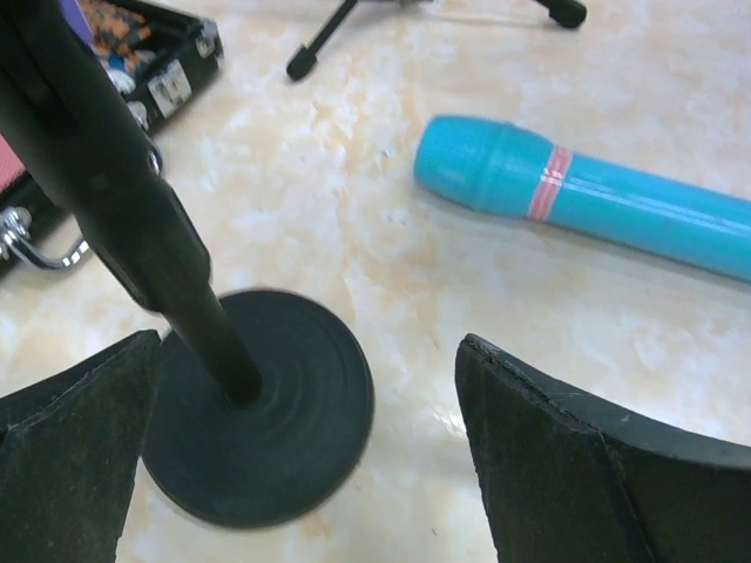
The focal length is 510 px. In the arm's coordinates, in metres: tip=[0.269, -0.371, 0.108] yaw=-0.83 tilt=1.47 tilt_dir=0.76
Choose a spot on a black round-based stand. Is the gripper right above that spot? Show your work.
Black round-based stand: at (251, 462)
Where the gripper would land: (335, 429)
Offset right in the picture ≈ -0.035 m
Offset up in the picture ≈ -0.013 m
Picture right, in the arm's axes = (cos(yaw), sin(yaw)) = (cos(-0.83), sin(-0.83)) = (0.675, -0.738)
Picture up, in the arm's axes = (-sin(yaw), cos(yaw)) = (0.738, 0.675)
Move = offset right * picture right + offset up * picture up = -0.035 * (0.675, -0.738) + (-0.013) * (0.738, 0.675) = (-0.033, 0.017) m
Target = tip + move = (0.269, -0.371) + (-0.033, 0.017) = (0.236, -0.354) m
Distance to move = sqrt((-0.033)^2 + 0.017^2) = 0.037 m
Lined up (within 0.02 m)? 0.037 >= 0.02, so no
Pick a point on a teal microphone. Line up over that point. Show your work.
Teal microphone: at (489, 163)
Where the gripper would land: (335, 429)
Offset right in the picture ≈ 0.081 m
Offset up in the picture ≈ 0.114 m
Picture right, in the arm's axes = (cos(yaw), sin(yaw)) = (cos(-0.83), sin(-0.83)) = (0.675, -0.738)
Picture up, in the arm's axes = (-sin(yaw), cos(yaw)) = (0.738, 0.675)
Move = offset right * picture right + offset up * picture up = 0.081 * (0.675, -0.738) + 0.114 * (0.738, 0.675) = (0.139, 0.017) m
Target = tip + move = (0.269, -0.371) + (0.139, 0.017) = (0.408, -0.354) m
Distance to move = sqrt(0.139^2 + 0.017^2) = 0.140 m
Already lined up (within 0.02 m)? 0.140 >= 0.02, so no
